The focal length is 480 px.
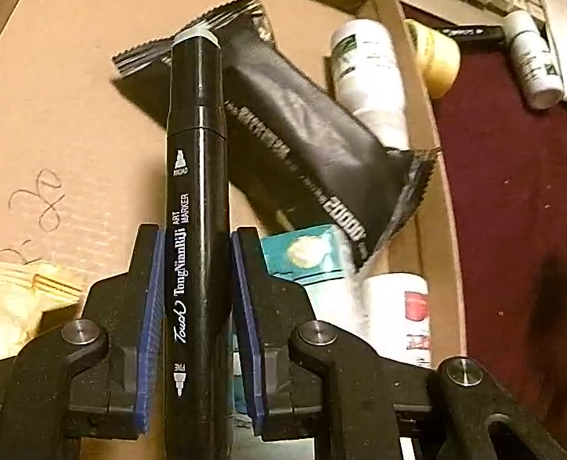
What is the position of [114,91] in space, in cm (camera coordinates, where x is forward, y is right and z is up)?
(19.1, -7.2, 5.9)

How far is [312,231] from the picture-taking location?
0.505 feet

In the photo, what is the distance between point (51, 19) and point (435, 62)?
20.5cm

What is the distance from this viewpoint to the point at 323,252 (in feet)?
0.493

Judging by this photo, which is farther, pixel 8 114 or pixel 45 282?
pixel 8 114

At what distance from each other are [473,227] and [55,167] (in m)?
0.216

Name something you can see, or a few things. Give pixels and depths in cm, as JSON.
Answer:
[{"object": "teal pack", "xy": [310, 252], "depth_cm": 15.0}, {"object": "white bottle", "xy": [365, 72], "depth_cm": 22.1}, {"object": "black packet", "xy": [302, 134], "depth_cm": 17.1}, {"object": "red-labelled tube", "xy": [396, 307], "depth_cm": 17.5}, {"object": "black art marker", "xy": [196, 213], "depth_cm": 12.0}, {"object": "cardboard tray", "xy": [12, 9], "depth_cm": 18.3}]

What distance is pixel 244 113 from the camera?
6.82 inches

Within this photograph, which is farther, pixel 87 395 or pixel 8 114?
pixel 8 114

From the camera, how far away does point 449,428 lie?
68mm

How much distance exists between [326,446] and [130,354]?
0.119 feet

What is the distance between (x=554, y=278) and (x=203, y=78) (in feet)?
0.849

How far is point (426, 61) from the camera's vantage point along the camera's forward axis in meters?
0.249

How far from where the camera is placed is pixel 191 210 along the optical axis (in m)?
0.120

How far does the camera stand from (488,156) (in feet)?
0.958

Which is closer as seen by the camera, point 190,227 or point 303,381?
point 303,381

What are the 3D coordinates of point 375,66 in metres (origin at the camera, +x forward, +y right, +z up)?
(0.223, 0.047, 0.077)

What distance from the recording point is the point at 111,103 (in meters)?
0.189
